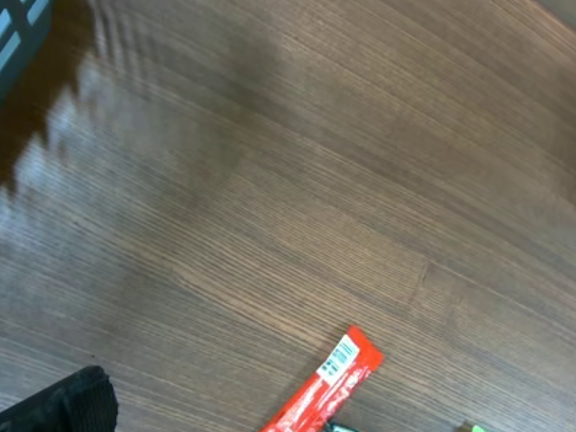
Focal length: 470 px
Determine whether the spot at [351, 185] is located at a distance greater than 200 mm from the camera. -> yes
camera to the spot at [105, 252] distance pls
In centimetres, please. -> 31.4 cm
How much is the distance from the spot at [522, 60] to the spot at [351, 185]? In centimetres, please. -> 21.5 cm
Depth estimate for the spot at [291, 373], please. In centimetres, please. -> 32.4 cm
